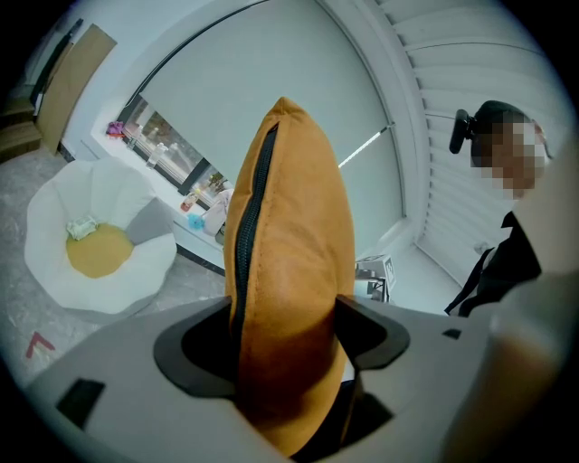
[request] For this image, determine the depth of the point at <375, 178>.
a) 59.1 in
b) 102.8 in
[reply] a
[request] How far into the scene is the point at <202, 201>, counting from the camera?
a) 9.6 in
b) 16.2 in
c) 45.8 in
d) 27.2 in
[reply] c
[request] Depth of the point at <390, 180> minus depth of the point at <318, 231>?
a) 59.0 in
b) 106.6 in
[reply] a
